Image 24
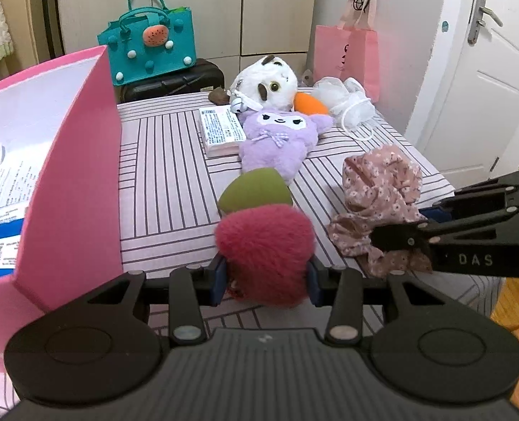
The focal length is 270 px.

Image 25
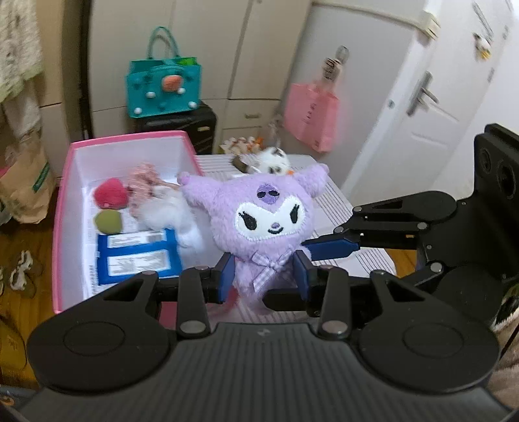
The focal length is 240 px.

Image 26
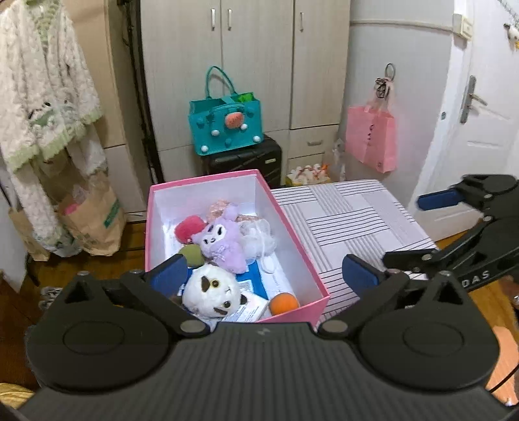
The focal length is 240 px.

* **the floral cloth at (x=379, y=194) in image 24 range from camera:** 0.171 metres
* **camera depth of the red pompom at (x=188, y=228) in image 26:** 0.427 metres
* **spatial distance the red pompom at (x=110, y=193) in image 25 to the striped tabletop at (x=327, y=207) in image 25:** 0.436 metres
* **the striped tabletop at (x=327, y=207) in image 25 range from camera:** 0.524 metres
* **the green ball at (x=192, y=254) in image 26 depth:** 0.383 metres
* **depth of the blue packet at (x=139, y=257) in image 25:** 0.304 metres
